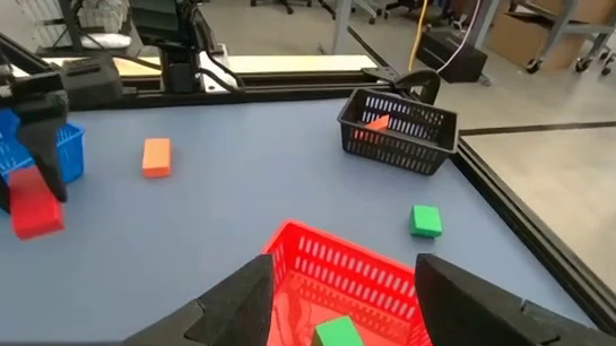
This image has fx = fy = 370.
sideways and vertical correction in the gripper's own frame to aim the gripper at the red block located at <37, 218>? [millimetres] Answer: 214 millimetres to the left / 49 millimetres down.
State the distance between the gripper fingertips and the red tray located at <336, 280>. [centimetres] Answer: Approx. 23.3 centimetres.
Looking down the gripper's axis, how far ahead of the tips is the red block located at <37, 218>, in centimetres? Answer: Approx. 15.5 centimetres.
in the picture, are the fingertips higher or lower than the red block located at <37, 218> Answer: Lower.
